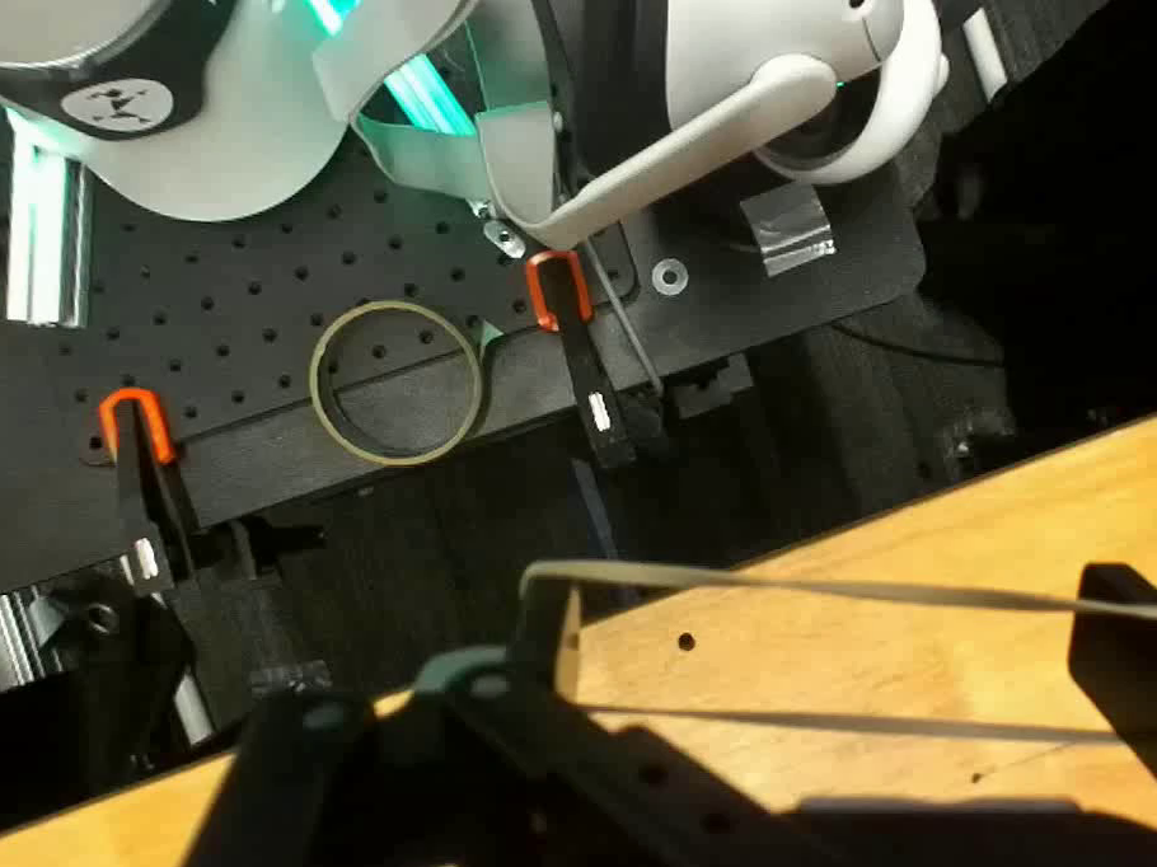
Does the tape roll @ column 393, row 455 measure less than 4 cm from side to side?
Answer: no
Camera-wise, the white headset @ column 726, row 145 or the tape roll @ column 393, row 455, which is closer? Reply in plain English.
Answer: The nearer one is the white headset.
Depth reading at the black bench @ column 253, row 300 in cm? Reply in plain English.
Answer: 50.5 cm, roughly.
